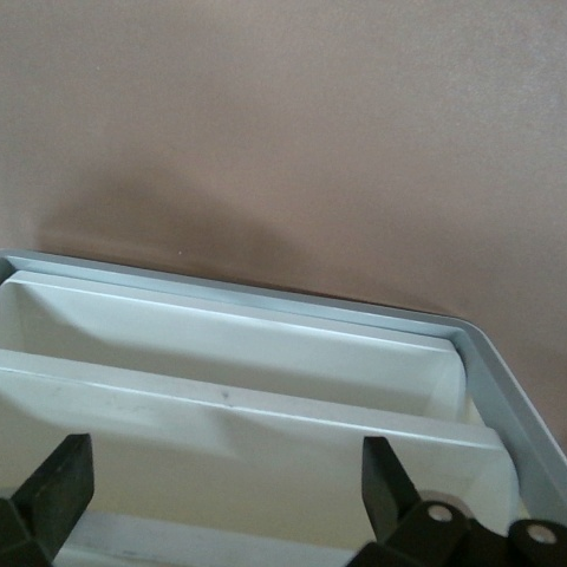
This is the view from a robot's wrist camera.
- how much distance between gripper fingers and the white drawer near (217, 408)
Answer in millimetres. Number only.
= 28
